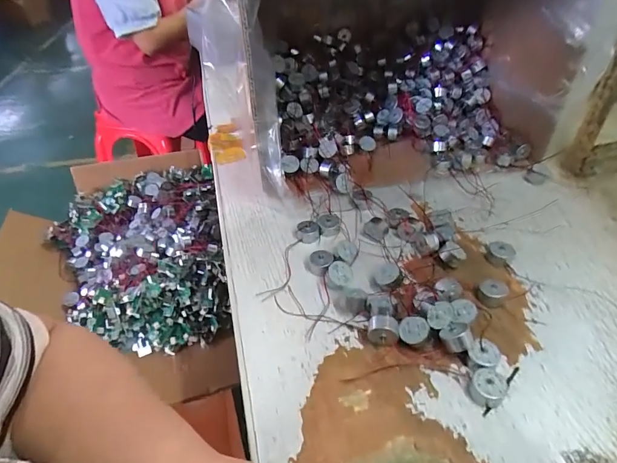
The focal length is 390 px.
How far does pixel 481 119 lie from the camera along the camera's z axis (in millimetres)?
570

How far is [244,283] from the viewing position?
1.218 feet

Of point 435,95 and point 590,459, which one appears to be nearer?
point 590,459

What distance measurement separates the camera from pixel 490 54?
1.950ft

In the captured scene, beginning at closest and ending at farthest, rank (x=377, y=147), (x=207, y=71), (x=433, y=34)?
(x=377, y=147) → (x=433, y=34) → (x=207, y=71)

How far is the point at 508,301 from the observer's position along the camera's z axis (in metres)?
0.352

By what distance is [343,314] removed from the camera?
1.113 ft

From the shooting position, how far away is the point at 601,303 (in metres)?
0.342

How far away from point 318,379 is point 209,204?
48.9 centimetres

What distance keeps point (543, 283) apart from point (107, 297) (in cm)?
53.0

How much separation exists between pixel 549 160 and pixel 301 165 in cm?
31.7

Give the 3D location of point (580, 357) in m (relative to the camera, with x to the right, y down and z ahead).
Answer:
(0.212, 0.099, 0.305)

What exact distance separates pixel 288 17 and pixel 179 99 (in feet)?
2.485

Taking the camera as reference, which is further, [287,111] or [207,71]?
[207,71]

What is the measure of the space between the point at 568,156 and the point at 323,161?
1.015 ft

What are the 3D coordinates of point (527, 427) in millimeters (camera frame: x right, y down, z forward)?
(149, 133, 266)

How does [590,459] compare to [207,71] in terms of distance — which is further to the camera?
[207,71]

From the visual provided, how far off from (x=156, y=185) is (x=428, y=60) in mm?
527

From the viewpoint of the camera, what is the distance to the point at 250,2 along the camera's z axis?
0.369m

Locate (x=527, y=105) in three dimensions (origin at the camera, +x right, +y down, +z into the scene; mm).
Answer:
(291, -168, 520)

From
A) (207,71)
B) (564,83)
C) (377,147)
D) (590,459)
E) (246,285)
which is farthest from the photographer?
(207,71)

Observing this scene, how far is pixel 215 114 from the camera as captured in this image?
89.3 cm

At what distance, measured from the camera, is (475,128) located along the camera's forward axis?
1.848 ft
